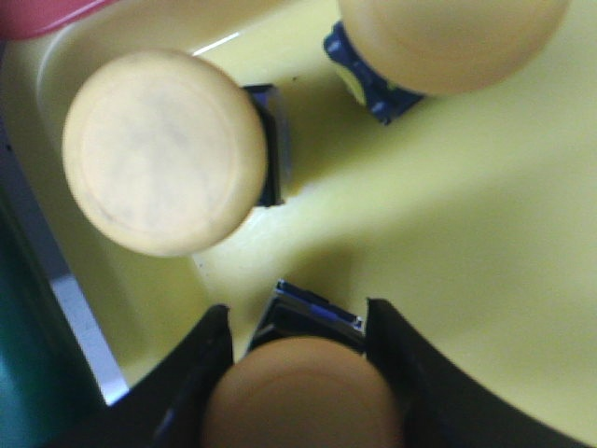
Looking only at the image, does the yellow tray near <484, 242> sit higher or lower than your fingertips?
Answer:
higher
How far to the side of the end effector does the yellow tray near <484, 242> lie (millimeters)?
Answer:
right 61
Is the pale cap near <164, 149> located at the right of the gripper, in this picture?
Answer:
no
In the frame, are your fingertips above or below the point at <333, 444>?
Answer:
above
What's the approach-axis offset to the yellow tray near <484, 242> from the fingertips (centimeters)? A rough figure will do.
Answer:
5
